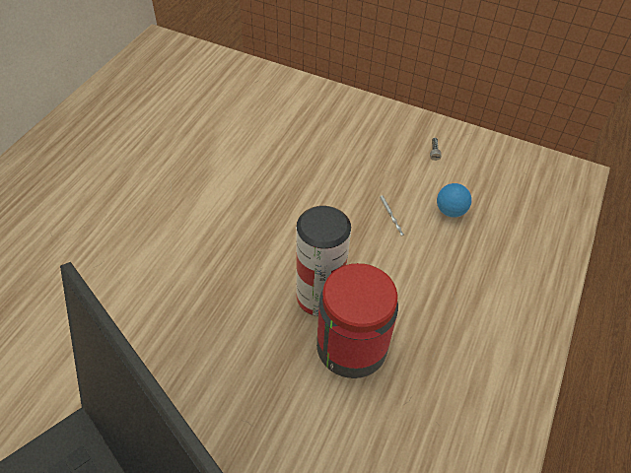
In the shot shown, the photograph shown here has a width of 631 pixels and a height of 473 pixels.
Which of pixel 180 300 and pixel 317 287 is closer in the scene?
pixel 317 287

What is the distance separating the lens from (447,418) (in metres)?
0.593

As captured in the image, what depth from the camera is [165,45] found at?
3.164 feet

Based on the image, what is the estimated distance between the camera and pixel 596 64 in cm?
104.4

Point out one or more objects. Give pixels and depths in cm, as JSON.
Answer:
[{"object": "can", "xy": [319, 251], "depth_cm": 56.2}]

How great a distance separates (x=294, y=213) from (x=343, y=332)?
0.244 meters

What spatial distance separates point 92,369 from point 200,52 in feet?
2.042

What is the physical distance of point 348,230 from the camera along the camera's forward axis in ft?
1.866

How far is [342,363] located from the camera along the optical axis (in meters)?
0.588

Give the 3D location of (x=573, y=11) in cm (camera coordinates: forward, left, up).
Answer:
(99.7, -43.3, 37.8)

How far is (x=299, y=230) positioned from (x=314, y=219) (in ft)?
0.061

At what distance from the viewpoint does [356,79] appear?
1.298m

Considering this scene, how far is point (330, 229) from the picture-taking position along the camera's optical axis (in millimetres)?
566

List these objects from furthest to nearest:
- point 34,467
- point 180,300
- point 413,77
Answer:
point 413,77 → point 180,300 → point 34,467

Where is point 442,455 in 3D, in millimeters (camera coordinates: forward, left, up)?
(570, -122, -211)

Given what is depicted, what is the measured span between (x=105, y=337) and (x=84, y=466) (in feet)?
0.661

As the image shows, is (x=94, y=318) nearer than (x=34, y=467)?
Yes

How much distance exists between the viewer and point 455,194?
2.375ft
